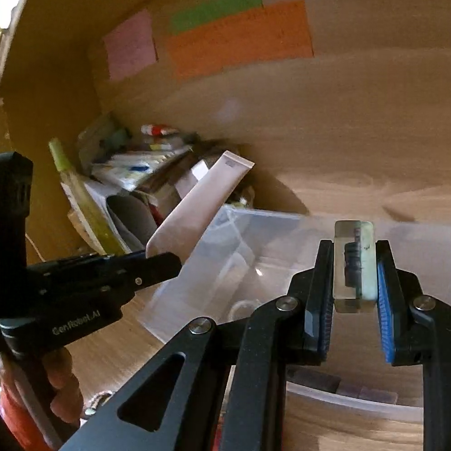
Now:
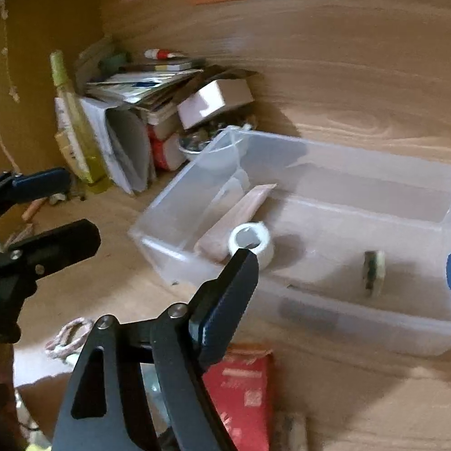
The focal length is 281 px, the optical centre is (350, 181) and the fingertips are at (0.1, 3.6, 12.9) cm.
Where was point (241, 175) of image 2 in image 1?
[244, 250]
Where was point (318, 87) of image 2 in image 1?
[308, 152]
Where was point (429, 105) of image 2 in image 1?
[424, 156]
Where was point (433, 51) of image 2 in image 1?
[418, 97]
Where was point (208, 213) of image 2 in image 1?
[216, 287]
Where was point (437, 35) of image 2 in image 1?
[419, 80]
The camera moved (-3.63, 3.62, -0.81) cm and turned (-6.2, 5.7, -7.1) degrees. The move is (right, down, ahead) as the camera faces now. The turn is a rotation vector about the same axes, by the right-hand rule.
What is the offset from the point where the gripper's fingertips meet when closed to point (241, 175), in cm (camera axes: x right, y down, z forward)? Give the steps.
In image 1: (244, 250)
Lens distortion: too large to triangulate
Estimated depth ≈ 31.3 cm
Right of the camera ≈ -12.8 cm
Down from the camera ≈ -0.6 cm
Offset = (right, down, depth) - fingertips = (-12.8, -0.6, 31.3) - (0.1, 3.6, 12.9) = (-12.9, -4.2, 18.4) cm
Would the fingertips close on that exact spot? no
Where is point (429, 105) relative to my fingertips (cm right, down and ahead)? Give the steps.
In image 1: (424, 156)
Lens distortion: too large to triangulate
Estimated depth ≈ 31.1 cm
Right of the camera ≈ 9.2 cm
Down from the camera ≈ -8.8 cm
Offset = (right, down, depth) - fingertips = (9.2, -8.8, 31.1) - (0.1, 3.6, 12.9) = (9.1, -12.4, 18.2) cm
Would the fingertips close on that exact spot? no
